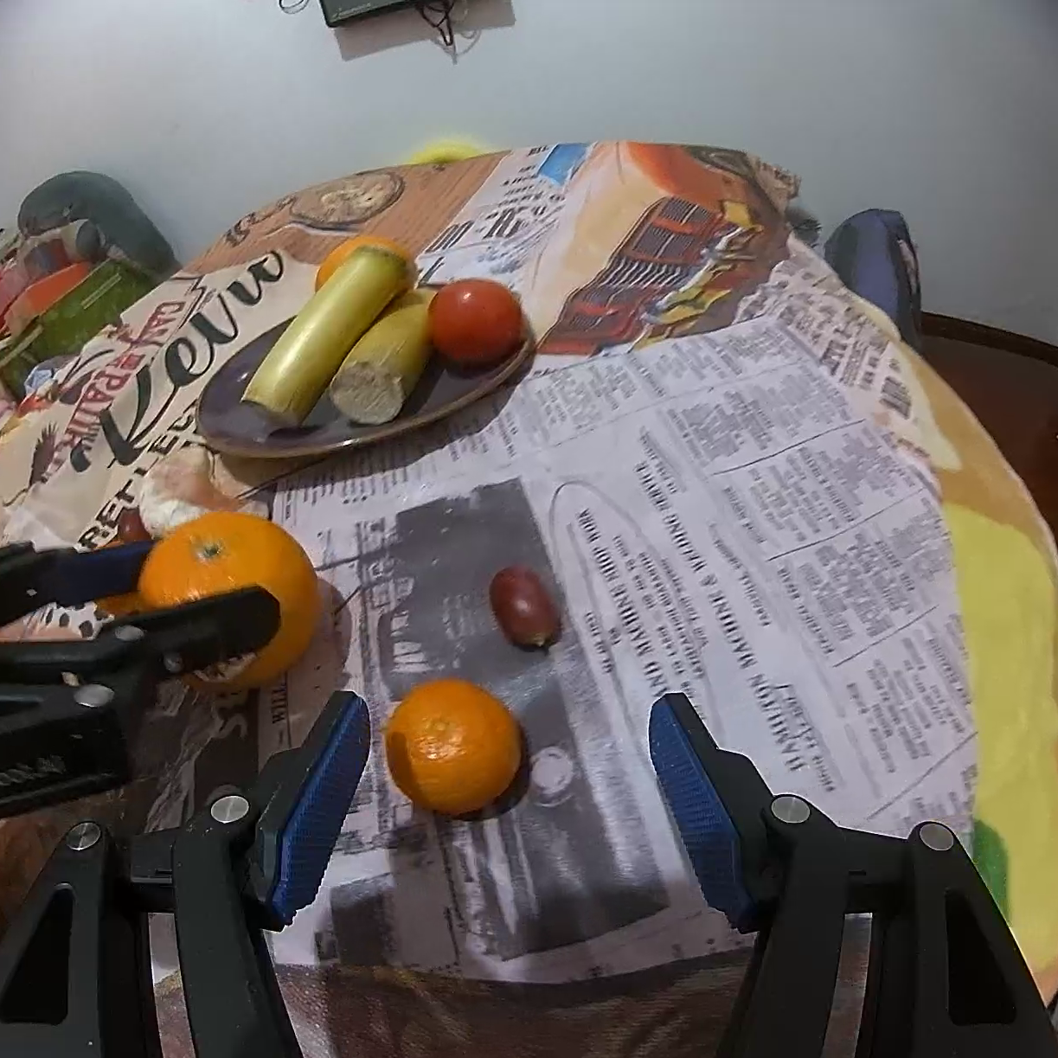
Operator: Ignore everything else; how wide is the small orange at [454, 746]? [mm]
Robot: 38 millimeters.
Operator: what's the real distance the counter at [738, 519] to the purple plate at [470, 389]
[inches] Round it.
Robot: 5 inches.
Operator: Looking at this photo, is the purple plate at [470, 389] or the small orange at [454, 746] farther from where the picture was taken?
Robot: The purple plate.
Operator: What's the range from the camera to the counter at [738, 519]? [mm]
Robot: 185 millimeters.
